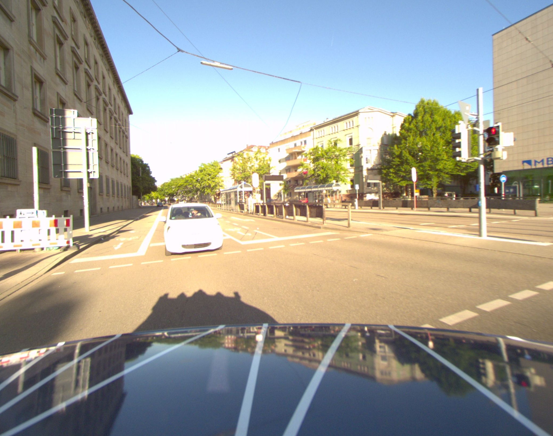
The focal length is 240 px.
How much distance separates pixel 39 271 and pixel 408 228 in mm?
12836

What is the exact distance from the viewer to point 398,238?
28.7ft

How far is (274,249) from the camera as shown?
26.2ft

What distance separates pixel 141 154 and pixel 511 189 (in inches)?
2986

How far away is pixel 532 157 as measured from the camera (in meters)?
30.6

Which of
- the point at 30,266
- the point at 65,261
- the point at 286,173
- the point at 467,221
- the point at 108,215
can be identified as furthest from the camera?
the point at 286,173

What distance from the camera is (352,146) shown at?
40330mm

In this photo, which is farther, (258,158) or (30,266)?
(258,158)

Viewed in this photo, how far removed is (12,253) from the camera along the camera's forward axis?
7.01 meters

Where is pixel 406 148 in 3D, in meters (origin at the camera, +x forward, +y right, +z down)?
(33.95, 17.96, -9.65)

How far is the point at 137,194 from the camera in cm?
6105

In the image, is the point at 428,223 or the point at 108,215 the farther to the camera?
the point at 108,215

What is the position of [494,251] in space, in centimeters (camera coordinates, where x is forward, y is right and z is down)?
(639, 542, 82)

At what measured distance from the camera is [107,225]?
56.1 feet

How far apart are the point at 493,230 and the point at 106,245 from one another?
15.8 meters

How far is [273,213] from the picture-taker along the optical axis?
17.2m

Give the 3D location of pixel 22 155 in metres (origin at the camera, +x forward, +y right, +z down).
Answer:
(11.60, -12.84, -3.17)

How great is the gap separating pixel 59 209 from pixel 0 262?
11654mm

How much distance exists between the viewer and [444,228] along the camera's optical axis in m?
11.4

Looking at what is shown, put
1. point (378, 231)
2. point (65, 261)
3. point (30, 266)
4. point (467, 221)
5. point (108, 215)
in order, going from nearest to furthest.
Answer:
point (30, 266) → point (65, 261) → point (378, 231) → point (467, 221) → point (108, 215)

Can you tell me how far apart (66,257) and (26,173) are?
878 cm

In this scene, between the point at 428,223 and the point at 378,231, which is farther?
the point at 428,223

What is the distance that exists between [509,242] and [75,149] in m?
18.4
